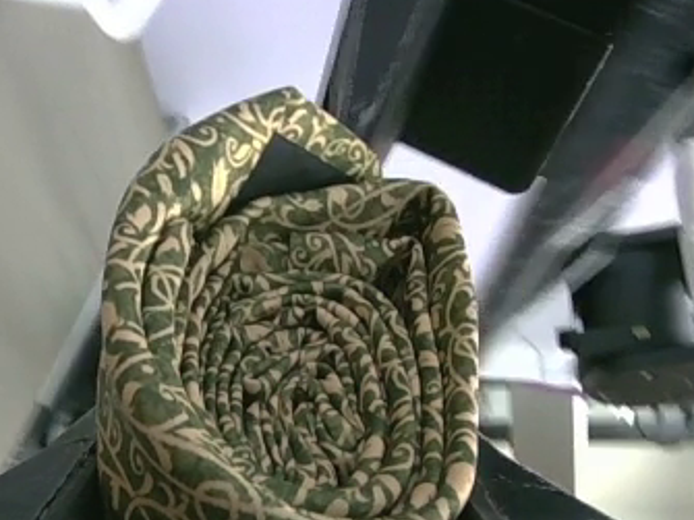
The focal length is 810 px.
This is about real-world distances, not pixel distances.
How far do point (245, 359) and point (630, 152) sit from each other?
0.091 m

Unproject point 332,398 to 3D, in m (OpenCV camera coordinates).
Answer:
(-0.002, 0.020, 0.118)

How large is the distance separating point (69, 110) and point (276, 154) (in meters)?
0.503

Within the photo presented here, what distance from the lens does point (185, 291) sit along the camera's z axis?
0.371 ft

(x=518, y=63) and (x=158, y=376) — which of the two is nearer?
(x=158, y=376)

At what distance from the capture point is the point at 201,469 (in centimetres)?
8.5

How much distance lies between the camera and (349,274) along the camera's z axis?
131 mm

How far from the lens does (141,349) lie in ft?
0.301

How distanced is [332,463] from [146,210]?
0.141ft

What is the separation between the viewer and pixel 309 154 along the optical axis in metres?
0.134

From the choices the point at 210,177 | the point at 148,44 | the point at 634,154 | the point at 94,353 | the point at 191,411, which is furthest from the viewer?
the point at 148,44

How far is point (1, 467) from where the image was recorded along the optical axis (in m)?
0.473

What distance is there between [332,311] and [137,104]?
0.634m

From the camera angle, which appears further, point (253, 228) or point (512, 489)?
point (253, 228)

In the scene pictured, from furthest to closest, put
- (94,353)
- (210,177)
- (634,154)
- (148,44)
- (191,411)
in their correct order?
(148,44) → (94,353) → (634,154) → (210,177) → (191,411)

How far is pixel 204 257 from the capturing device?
0.119 m

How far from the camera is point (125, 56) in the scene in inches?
27.25

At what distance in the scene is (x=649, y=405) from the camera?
0.493m

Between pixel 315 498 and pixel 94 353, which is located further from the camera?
pixel 94 353

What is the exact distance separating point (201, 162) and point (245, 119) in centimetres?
1.2

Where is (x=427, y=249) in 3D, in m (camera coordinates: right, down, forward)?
(0.013, -0.002, 0.131)

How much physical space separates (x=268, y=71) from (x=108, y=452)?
72.8 cm

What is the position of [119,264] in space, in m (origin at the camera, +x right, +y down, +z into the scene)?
(-0.029, 0.001, 0.101)
